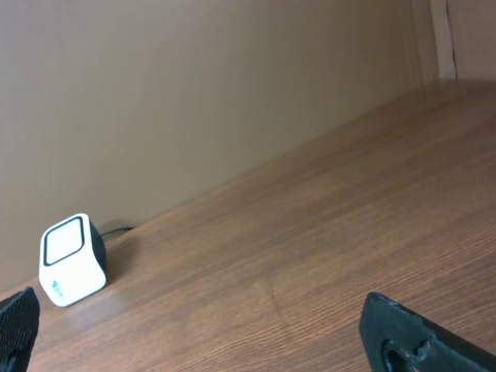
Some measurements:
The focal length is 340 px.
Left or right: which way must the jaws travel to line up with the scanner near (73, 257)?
left
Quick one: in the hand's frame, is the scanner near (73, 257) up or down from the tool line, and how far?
22.9 centimeters down.
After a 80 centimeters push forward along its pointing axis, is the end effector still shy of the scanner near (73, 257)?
No.
